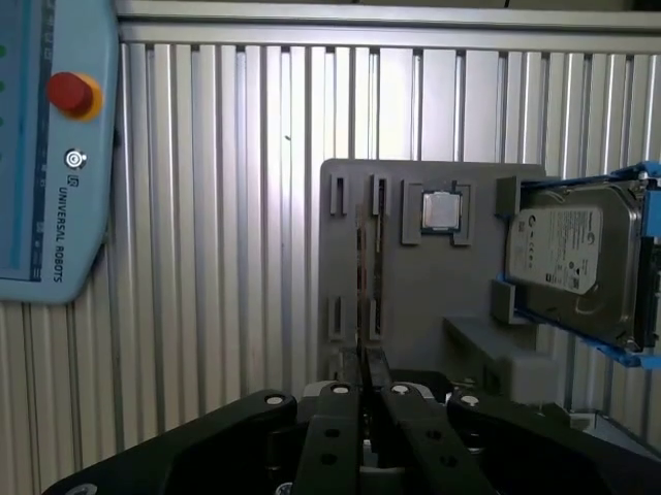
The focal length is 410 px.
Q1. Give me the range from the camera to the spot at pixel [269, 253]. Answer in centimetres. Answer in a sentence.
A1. The spot at pixel [269, 253] appears at a camera distance of 37.5 cm.

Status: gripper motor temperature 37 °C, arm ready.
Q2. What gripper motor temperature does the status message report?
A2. The gripper motor temperature is reported as 37 °C.

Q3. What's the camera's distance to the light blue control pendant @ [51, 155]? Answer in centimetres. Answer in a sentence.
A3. The camera depth at the light blue control pendant @ [51, 155] is 33.0 cm.

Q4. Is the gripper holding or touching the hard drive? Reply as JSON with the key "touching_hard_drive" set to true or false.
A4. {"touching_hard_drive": false}

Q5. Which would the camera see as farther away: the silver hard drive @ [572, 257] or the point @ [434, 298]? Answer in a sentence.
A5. Between the point @ [434, 298] and the silver hard drive @ [572, 257], the one that lies farther from the camera is the point @ [434, 298].

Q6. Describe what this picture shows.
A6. A robot gripper is over a ridged metal work surface with a gray fixture holding computer parts, a hard drive in a blue frame on the right, and a Universal Robots control pendant on the left.

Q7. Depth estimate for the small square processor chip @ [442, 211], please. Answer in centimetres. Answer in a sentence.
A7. The distance from the camera to the small square processor chip @ [442, 211] comes out to 35.8 cm.

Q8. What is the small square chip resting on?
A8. the gray fixture plate

